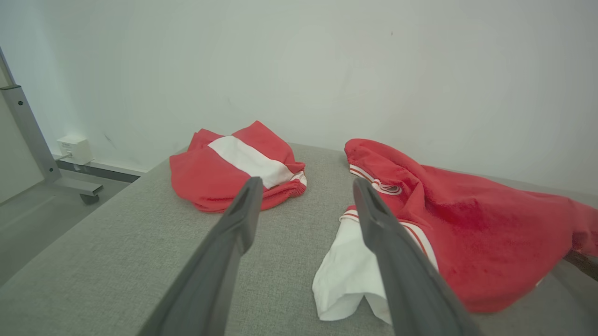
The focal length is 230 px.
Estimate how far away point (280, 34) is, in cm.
56.7
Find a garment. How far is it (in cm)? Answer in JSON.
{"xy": [223, 160], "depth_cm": 32.2}
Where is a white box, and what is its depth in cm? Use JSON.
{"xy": [73, 143], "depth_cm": 78.8}
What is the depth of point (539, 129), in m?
0.573
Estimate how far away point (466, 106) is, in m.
0.578
